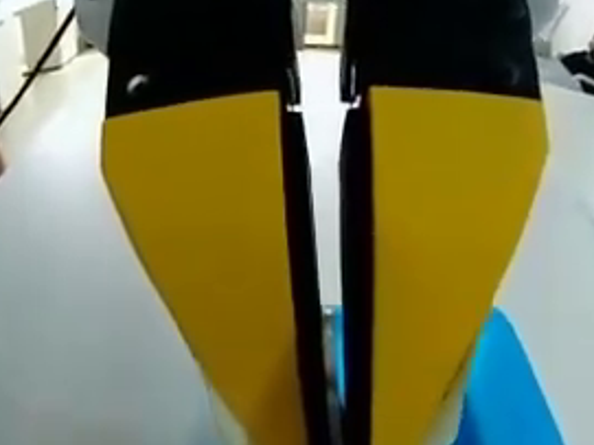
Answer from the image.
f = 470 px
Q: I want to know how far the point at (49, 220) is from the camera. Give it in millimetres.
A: I'd estimate 339 mm.
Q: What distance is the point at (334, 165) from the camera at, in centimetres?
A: 40.7 cm or so.
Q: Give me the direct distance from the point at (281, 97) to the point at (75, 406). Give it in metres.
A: They're about 0.212 m apart.
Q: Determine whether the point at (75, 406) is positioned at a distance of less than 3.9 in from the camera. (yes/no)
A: no
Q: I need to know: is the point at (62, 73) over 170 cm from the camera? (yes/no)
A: yes
